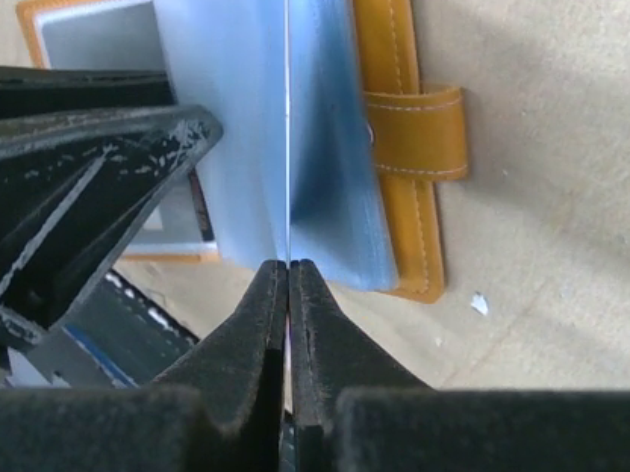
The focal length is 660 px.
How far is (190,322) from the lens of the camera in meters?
0.292

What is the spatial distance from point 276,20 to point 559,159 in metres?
0.078

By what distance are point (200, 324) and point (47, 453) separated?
259 mm

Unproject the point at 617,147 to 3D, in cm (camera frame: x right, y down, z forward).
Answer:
(6.5, -1.9, 14.3)

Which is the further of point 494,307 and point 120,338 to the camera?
point 120,338

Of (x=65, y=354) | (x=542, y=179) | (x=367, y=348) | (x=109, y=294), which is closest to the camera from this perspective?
(x=367, y=348)

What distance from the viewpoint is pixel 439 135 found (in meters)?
0.163

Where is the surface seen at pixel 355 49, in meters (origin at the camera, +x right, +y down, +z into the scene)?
(0.010, -0.047, 0.165)

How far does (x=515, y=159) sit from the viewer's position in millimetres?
159

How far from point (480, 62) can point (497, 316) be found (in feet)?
0.225

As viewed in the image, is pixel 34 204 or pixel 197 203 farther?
pixel 197 203

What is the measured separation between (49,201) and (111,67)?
6.0 centimetres

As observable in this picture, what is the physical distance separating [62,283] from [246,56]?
8.4 centimetres

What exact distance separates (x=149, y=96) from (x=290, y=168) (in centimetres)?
5.5

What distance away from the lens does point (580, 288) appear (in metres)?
0.161

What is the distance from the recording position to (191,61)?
18.9 cm

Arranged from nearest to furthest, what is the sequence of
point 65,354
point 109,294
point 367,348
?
1. point 367,348
2. point 109,294
3. point 65,354

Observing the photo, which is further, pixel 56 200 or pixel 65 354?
pixel 65 354

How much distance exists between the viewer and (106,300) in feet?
1.083

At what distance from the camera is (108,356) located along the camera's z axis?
35.0 centimetres

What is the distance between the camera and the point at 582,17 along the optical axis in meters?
0.137

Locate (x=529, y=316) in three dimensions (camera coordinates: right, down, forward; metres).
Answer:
(0.056, 0.021, 0.174)

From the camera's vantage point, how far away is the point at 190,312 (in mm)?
287
